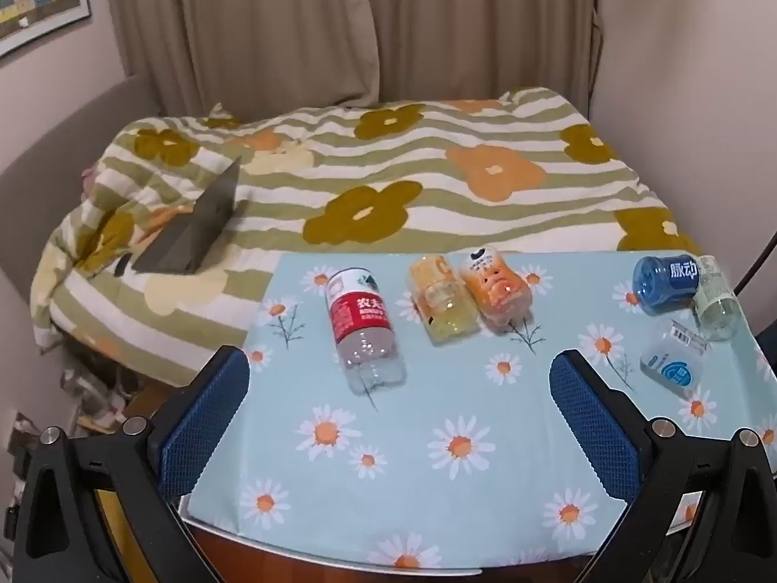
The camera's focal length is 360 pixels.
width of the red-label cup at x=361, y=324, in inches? 2.4 inches.
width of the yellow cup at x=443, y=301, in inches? 2.3 inches.
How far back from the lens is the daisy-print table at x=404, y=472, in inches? 11.4 inches.
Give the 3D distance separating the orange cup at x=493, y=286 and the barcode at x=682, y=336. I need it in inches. 9.1 inches.
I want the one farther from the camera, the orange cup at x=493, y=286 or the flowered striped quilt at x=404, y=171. The flowered striped quilt.
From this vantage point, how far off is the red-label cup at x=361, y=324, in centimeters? 35.3 centimeters.
